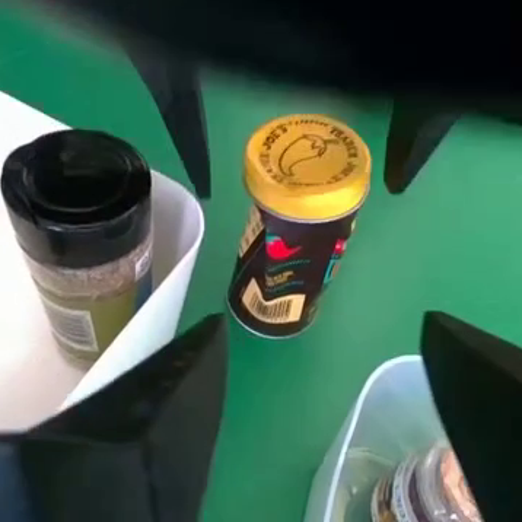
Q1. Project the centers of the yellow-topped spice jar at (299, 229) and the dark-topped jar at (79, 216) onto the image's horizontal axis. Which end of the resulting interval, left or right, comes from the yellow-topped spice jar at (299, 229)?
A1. right

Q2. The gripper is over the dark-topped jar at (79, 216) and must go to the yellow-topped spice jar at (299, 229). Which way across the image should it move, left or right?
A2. right

